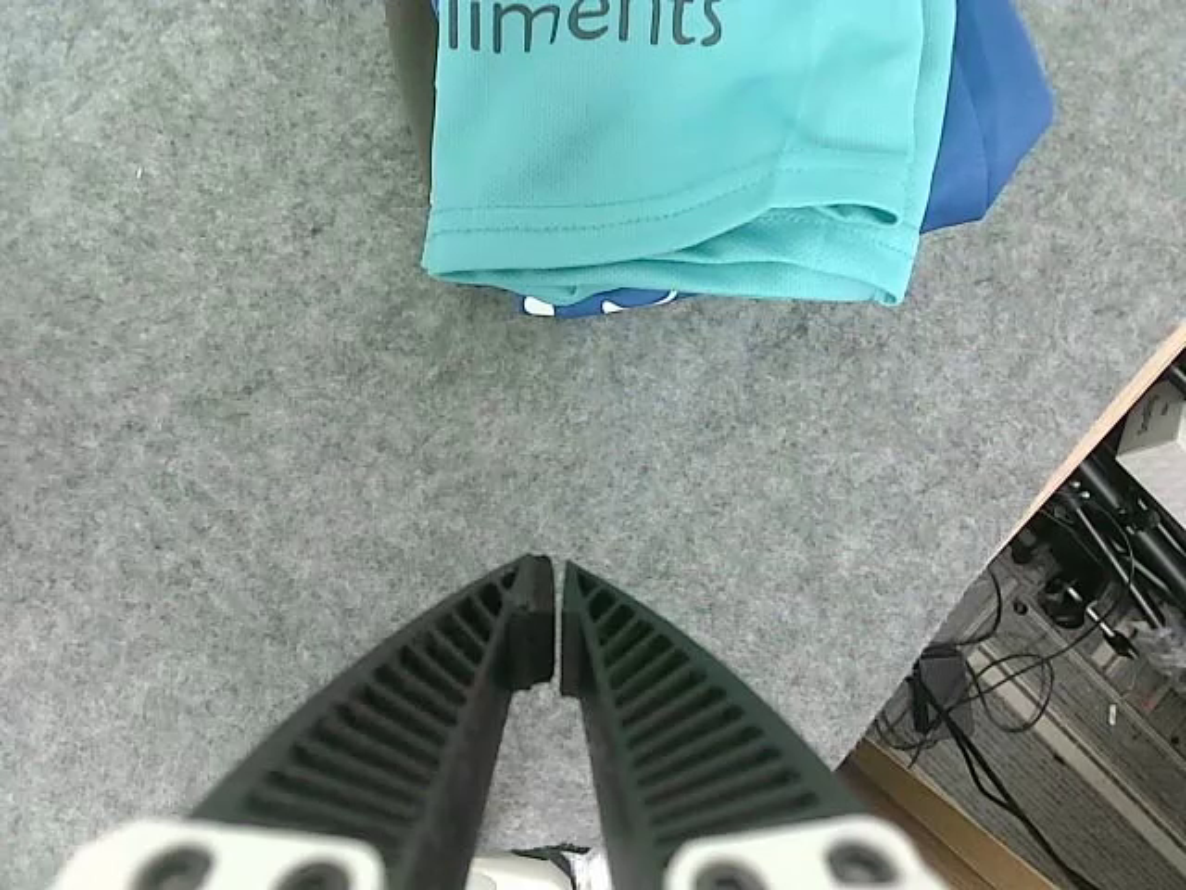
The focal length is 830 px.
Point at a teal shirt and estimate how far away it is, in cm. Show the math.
Location: (686, 167)
Edge pixels: (434, 152), (934, 152)
Size in the image = 934 − 434 = 500 px
True size ≈ 13.3 cm
Distance from the camera = focal length × true size ÷ size in the image = 830 × 13.3 ÷ 500 = 22.1 cm
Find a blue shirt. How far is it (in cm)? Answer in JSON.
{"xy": [992, 95], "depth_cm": 21.7}
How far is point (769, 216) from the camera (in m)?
0.206
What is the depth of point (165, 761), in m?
0.262
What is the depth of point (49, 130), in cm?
25.8
